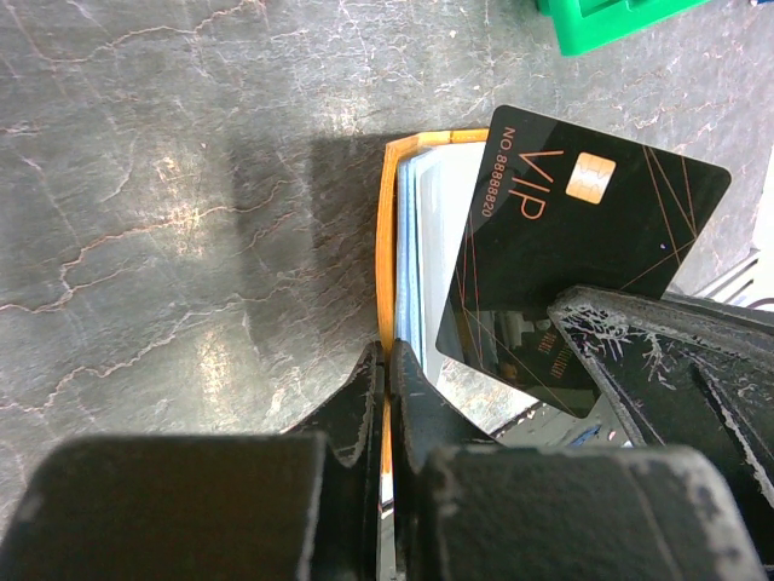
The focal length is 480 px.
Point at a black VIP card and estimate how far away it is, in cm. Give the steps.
Pixel: (576, 205)
Edge pixels: (464, 237), (661, 295)
Span in pixels = sqrt((661 - 464)^2 + (295 - 237)^2) = 205 px
True span ≈ 5.5 cm
Distance = focal length * true span / span in pixels = 480 * 5.5 / 205 = 12.9 cm
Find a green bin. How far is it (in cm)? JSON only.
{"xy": [587, 24], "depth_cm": 19.7}
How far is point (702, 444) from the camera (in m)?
0.118
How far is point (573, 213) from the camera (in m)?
0.124
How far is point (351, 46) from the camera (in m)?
0.167
